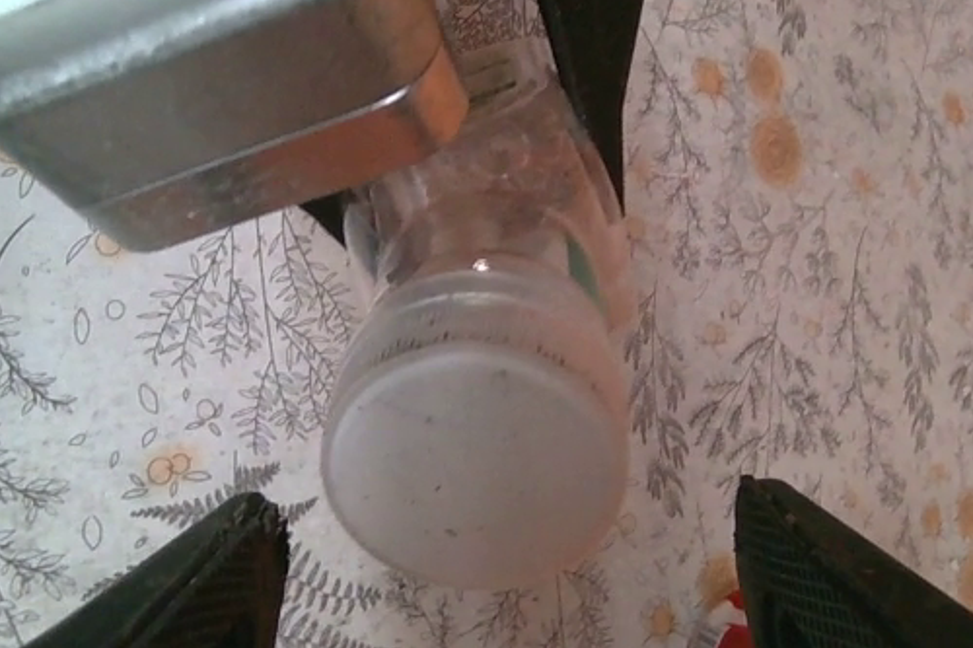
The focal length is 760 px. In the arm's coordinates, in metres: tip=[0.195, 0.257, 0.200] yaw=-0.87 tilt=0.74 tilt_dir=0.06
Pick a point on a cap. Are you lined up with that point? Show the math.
Cap: pixel (475, 454)
Where the gripper would land, going straight down: (509, 519)
Gap right in the picture: about -0.006 m
Gap up in the picture: about 0.009 m
Picture right, in the arm's axes = (cos(yaw), sin(yaw)) = (cos(-0.87), sin(-0.87)) = (0.645, -0.764)
Picture up, in the arm's axes = (-sin(yaw), cos(yaw)) = (0.764, 0.645)
Move = gap right * picture right + gap up * picture up = -0.006 * (0.645, -0.764) + 0.009 * (0.764, 0.645) = (0.003, 0.010) m
Target = tip + move = (0.195, 0.257) + (0.003, 0.010) = (0.198, 0.267) m
Distance to move = sqrt(0.003^2 + 0.010^2) = 0.010 m
Lined up (within 0.02 m)? 0.010 < 0.02, so yes
